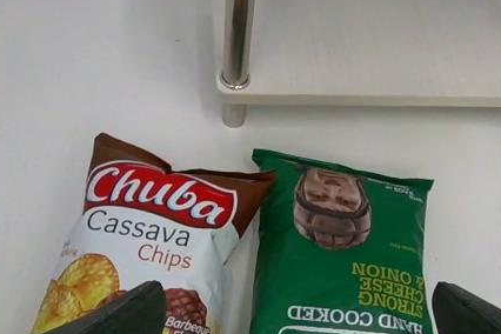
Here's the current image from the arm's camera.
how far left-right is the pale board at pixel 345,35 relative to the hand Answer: Right by 1.6 inches.
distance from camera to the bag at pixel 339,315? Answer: 14.8 inches.
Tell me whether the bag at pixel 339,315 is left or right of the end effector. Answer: Right.
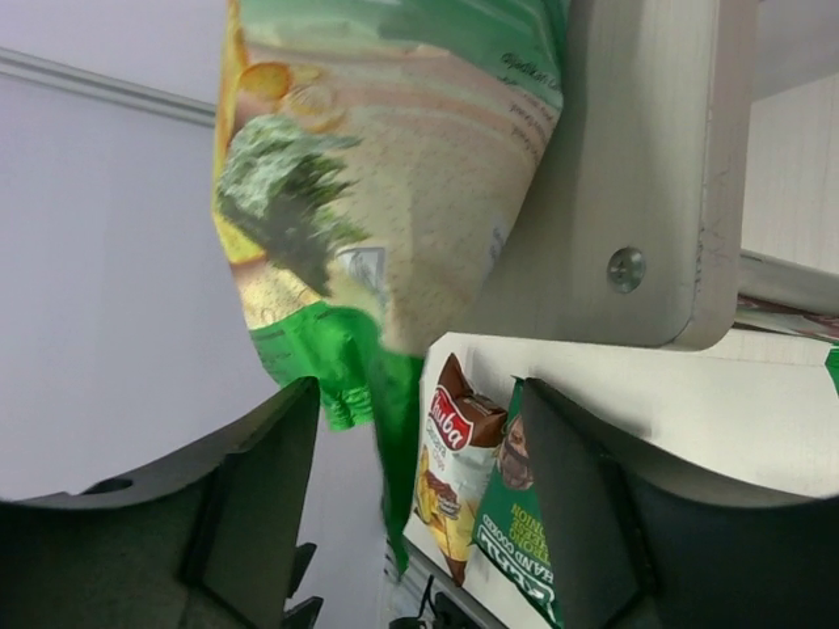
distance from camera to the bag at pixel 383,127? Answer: 3.9 inches.
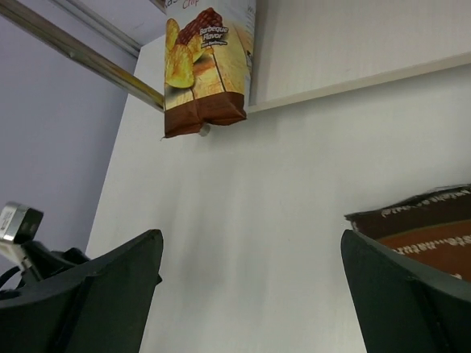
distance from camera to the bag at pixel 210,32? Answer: 15.2 inches.
